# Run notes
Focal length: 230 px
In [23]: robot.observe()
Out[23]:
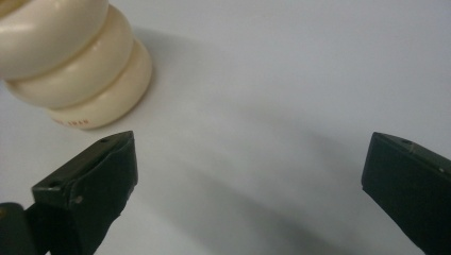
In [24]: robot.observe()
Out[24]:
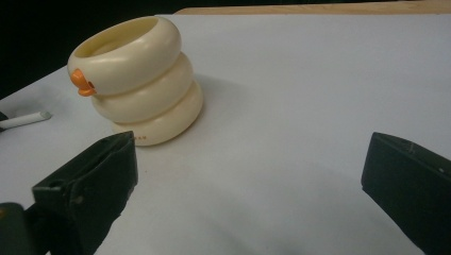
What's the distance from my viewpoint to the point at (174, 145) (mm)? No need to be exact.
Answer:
230
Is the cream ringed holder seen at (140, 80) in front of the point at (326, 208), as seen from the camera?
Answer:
no
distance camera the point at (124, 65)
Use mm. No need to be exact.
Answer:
173
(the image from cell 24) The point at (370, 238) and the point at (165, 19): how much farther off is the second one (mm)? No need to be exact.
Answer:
75
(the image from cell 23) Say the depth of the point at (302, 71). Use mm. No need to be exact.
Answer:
188
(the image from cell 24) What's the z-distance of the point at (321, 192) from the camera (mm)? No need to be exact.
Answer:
158
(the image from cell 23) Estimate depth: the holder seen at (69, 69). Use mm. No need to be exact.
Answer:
150
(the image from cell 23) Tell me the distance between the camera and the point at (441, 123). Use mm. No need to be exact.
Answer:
143
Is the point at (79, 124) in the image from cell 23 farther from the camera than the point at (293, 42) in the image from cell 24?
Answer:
no
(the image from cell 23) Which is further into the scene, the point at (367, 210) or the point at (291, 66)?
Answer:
point at (291, 66)
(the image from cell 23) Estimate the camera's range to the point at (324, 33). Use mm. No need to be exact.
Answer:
203
